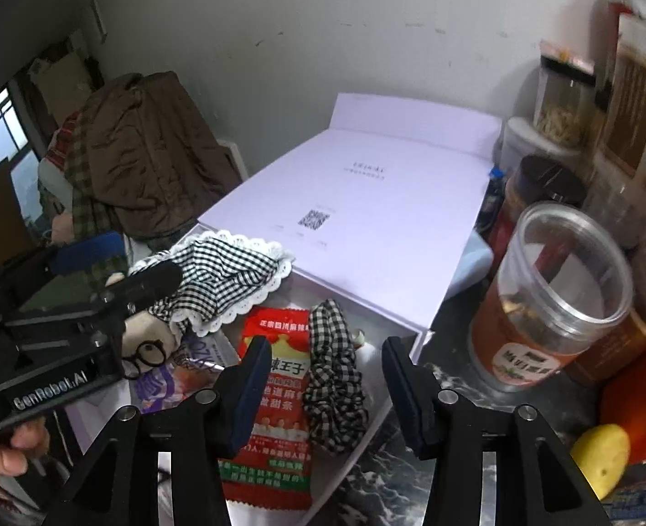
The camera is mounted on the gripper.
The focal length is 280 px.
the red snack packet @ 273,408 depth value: 14.0 cm
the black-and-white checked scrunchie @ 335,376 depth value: 14.0 cm
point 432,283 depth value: 16.3 cm
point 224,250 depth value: 17.1 cm
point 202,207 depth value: 68.9 cm
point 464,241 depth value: 18.0 cm
